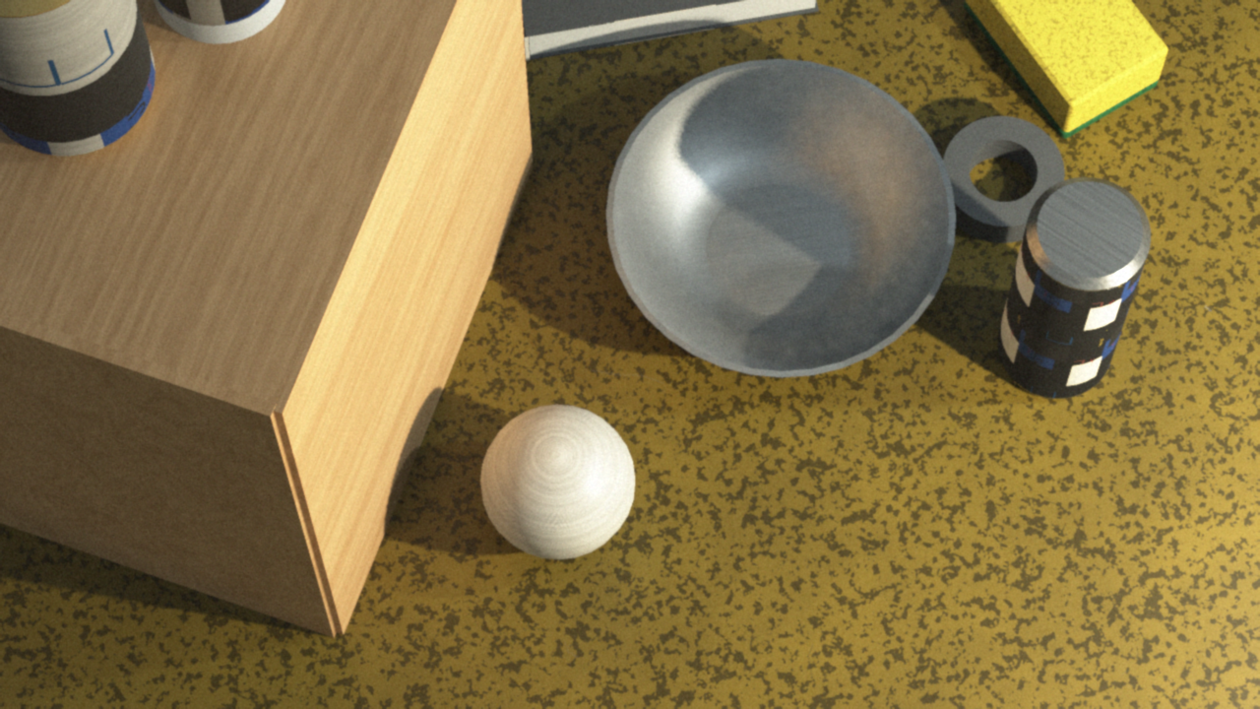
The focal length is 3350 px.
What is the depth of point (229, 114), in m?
1.292
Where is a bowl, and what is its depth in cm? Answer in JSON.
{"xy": [781, 218], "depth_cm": 157.1}
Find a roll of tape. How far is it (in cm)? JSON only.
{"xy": [1006, 145], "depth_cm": 157.4}
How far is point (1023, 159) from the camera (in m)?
1.578
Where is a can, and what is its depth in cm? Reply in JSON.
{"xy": [1072, 287], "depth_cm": 141.9}
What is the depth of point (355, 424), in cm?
138.0
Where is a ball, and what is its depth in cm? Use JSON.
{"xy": [557, 482], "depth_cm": 145.5}
